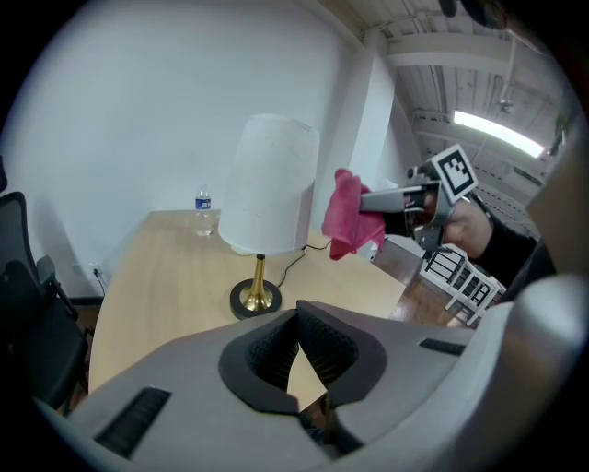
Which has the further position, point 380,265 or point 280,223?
point 380,265

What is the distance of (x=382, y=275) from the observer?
0.571m

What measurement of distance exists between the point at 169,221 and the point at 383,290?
1037 millimetres

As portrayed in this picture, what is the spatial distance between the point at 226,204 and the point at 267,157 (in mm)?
83

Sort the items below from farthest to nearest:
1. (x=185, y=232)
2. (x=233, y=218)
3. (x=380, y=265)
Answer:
1. (x=380, y=265)
2. (x=185, y=232)
3. (x=233, y=218)

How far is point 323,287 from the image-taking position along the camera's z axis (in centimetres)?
44.0

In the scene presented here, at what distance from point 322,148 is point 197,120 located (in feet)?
3.252

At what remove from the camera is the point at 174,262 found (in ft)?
1.177

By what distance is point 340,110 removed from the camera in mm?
1005

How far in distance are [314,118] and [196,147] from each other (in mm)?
904

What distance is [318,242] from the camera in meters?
0.744

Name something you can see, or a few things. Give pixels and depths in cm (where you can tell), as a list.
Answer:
- white shade (268, 184): 15.8 cm
- water bottle (202, 211)
- pink cloth (347, 215): 16.9 cm

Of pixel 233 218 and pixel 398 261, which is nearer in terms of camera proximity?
pixel 233 218

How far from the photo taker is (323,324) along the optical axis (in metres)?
0.074

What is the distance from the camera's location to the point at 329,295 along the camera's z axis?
1.340ft

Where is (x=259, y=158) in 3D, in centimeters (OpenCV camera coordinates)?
(-4.2, -8.9, 15.0)

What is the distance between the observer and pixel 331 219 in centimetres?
17.3

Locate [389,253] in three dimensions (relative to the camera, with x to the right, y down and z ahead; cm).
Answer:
(229.2, 49.9, 297.1)
